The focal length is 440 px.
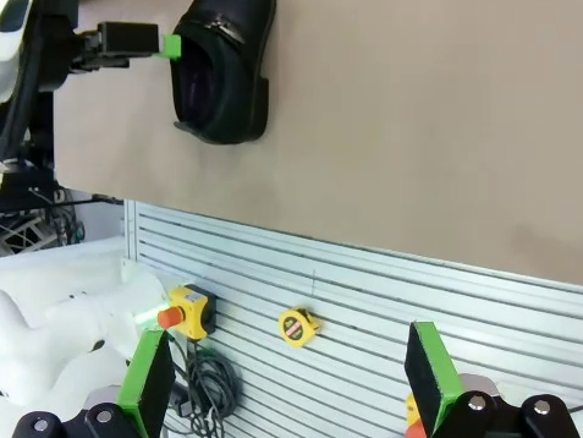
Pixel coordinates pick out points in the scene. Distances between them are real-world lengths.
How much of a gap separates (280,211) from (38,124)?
5.108ft

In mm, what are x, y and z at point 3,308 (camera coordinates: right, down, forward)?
(-511, 163, 664)

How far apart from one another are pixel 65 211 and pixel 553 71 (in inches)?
121.26

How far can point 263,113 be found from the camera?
489 mm

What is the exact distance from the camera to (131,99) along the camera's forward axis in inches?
26.28

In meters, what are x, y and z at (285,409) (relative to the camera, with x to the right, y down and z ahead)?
(-0.010, 0.340, 0.747)

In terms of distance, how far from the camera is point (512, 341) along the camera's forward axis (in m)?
0.491

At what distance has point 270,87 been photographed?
49.3cm

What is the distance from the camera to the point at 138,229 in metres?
0.942

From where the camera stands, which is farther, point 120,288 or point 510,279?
point 120,288

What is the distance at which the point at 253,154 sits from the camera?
523mm

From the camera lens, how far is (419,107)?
15.45 inches

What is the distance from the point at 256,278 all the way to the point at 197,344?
0.228 metres

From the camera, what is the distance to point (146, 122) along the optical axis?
64.8cm

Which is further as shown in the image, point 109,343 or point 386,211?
point 109,343

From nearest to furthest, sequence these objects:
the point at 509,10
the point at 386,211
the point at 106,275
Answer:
1. the point at 509,10
2. the point at 386,211
3. the point at 106,275

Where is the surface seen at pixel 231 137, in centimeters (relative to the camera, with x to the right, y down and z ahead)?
(-6.4, -8.7, 46.7)

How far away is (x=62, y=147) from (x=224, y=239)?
0.412 meters

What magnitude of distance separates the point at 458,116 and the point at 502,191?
0.251 ft

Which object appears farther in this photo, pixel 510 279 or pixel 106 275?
pixel 106 275

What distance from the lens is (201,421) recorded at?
86.0 centimetres

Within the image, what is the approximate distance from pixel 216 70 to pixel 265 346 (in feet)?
1.608

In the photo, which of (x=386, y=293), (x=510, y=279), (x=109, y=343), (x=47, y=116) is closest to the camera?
(x=510, y=279)
